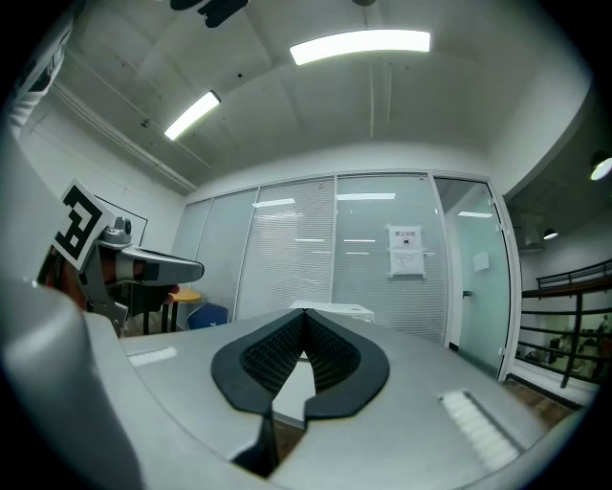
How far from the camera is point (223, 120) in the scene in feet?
6.43

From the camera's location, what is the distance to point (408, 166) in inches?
53.09

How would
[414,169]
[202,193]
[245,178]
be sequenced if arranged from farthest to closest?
[202,193] > [245,178] > [414,169]

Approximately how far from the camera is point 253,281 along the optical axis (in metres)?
1.51

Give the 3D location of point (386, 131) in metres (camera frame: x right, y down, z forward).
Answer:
(1.106, -1.503, 1.569)

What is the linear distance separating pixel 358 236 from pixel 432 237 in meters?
0.72

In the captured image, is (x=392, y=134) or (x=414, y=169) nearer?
(x=414, y=169)

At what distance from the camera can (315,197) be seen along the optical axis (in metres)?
1.61

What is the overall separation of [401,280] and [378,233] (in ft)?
1.54

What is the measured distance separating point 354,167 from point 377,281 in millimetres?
1285

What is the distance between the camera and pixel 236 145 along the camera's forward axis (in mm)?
2512

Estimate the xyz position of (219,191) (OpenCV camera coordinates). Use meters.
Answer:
(-1.574, -0.855, 2.276)

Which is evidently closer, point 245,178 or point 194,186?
point 245,178

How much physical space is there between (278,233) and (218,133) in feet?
8.47

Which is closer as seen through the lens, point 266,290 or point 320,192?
point 266,290

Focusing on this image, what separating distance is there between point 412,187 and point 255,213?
188.4 centimetres

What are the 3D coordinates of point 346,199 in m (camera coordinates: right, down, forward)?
(0.422, -0.429, 1.479)

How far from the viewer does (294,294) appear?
1.34 m

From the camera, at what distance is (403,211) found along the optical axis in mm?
1247

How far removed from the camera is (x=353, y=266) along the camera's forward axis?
4.132 ft

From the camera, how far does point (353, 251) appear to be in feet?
4.27

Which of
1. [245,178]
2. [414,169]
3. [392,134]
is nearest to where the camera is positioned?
[414,169]

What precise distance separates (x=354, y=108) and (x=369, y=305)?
2.55 metres
